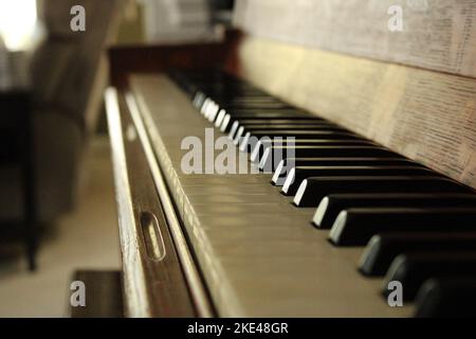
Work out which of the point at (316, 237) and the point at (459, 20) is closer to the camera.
the point at (316, 237)

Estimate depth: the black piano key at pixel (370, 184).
20.9 inches

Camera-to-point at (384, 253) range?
16.8 inches

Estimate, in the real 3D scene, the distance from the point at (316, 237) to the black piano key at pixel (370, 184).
2.9 inches

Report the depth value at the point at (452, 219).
18.7 inches

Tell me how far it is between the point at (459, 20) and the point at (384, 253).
8.3 inches

